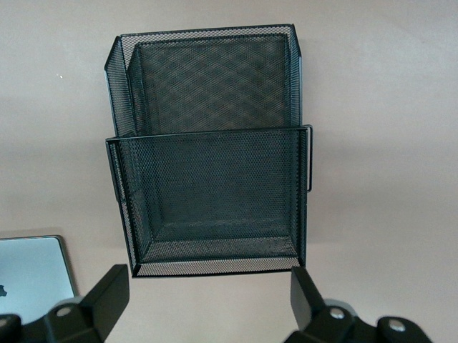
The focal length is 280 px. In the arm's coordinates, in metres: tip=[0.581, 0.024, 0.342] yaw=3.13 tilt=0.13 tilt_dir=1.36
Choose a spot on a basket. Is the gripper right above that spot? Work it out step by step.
Basket: pixel (212, 201)
Spot straight below the gripper: (227, 160)
Error right in the picture: about -0.029 m
Error up in the picture: about -0.078 m
Picture right, in the arm's axes = (cos(yaw), sin(yaw)) = (cos(3.13), sin(3.13)) = (-1.000, 0.012)
Picture up, in the arm's axes = (-sin(yaw), cos(yaw)) = (-0.012, -1.000)
Move = error right * picture right + error up * picture up = -0.029 * (-1.000, 0.012) + (-0.078) * (-0.012, -1.000) = (0.030, 0.078) m
New position = tip + move = (0.581, 0.024) + (0.030, 0.078) = (0.611, 0.102) m
Distance to move = sqrt(0.030^2 + 0.078^2) = 0.084 m
Lined up (within 0.02 m)? 0.084 >= 0.02, so no
